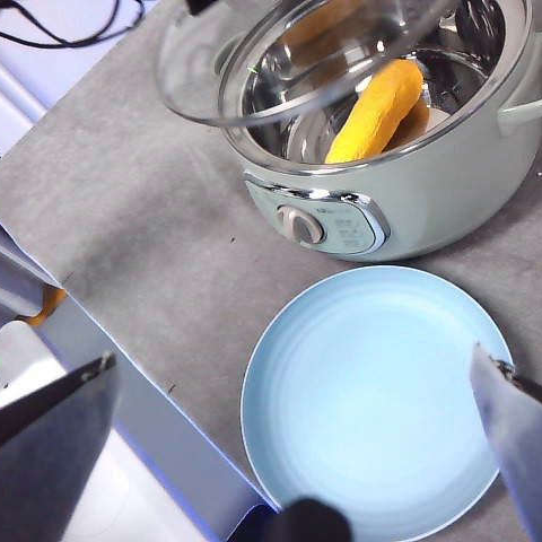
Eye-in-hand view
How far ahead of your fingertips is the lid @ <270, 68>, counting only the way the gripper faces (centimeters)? Looks like 37.6 cm.
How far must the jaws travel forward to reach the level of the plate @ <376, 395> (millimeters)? The plate @ <376, 395>: 204 mm.
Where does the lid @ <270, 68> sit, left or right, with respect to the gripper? Left, judging by the image.
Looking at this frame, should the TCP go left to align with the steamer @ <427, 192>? Nope
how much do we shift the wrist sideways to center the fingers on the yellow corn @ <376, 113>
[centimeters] Close to 6.3 cm to the right.
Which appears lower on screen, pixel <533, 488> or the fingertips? In the frame, pixel <533, 488> appears lower than the fingertips.
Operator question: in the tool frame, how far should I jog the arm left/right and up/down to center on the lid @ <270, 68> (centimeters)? Move the gripper 2.6 cm to the left and 7.5 cm up.
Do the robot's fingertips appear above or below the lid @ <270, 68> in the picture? The robot's fingertips appear below the lid @ <270, 68> in the picture.
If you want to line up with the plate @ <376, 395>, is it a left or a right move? I'm going with right.
